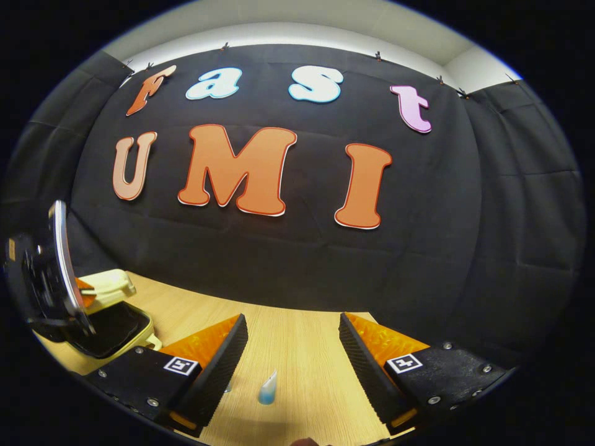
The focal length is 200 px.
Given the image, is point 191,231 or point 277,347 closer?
point 277,347

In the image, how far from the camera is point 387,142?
579 mm

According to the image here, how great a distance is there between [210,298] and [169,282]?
0.188m

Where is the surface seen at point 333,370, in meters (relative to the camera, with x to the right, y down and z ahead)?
(0.085, 0.366, 0.318)

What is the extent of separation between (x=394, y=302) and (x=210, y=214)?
731 mm

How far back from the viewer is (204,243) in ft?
1.866

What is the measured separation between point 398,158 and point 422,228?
28.6 cm

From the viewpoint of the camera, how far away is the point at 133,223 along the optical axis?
542 mm

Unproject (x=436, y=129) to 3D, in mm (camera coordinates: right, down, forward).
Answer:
(582, -449, 588)

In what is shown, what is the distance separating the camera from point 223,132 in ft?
1.772

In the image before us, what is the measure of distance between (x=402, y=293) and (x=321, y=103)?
822 millimetres

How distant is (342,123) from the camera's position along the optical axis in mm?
565

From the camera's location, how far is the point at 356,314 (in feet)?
2.053

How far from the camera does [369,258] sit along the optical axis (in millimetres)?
604

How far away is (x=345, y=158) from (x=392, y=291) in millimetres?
544

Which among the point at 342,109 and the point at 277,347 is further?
the point at 342,109

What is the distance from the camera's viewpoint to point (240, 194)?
54.7 cm

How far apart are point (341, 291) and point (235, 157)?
0.592 metres

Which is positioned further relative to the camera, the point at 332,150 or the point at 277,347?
the point at 332,150

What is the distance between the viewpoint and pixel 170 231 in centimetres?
55.6

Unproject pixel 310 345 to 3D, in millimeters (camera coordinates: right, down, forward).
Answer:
(38, 356, 421)
